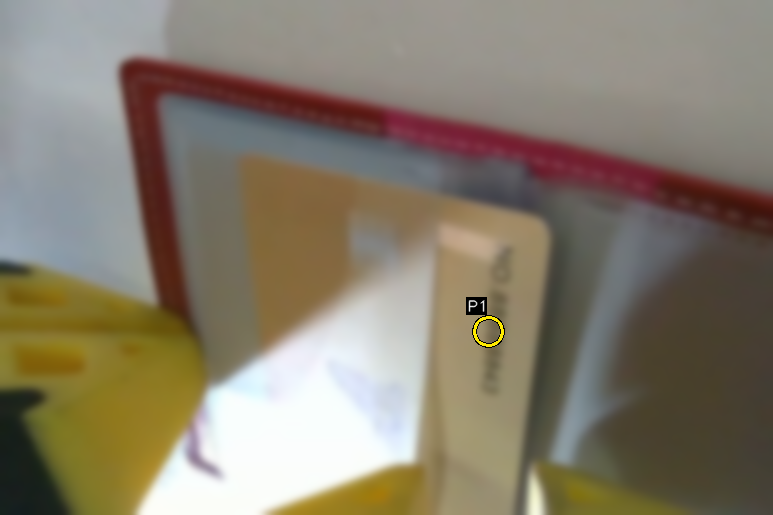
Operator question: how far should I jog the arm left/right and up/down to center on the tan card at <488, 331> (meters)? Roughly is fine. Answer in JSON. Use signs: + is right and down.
{"right_m": 0.00, "down_m": -0.03}
